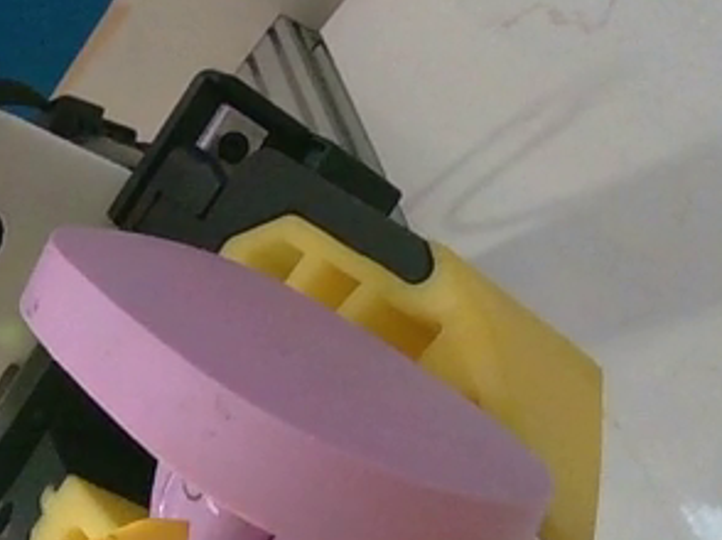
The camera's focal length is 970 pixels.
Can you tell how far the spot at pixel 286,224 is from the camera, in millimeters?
It's about 151 mm away.
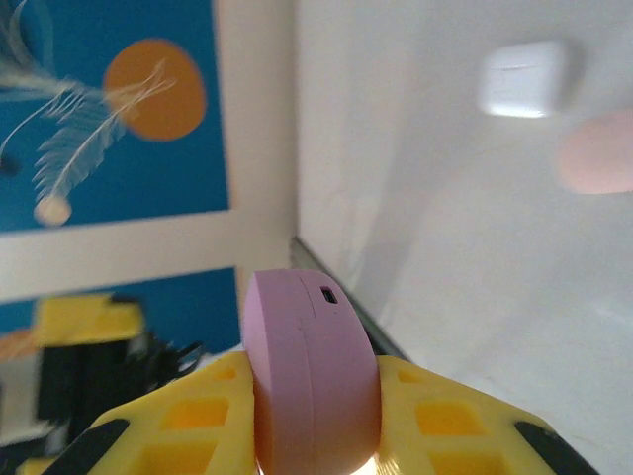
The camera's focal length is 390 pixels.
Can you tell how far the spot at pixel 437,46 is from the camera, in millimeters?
It's about 338 mm away.
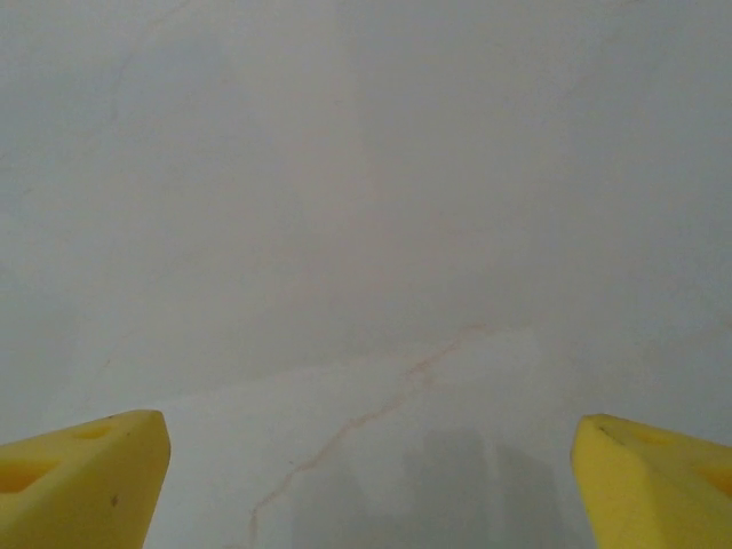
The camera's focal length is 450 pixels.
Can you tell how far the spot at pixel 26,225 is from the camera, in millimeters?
It's about 231 mm away.
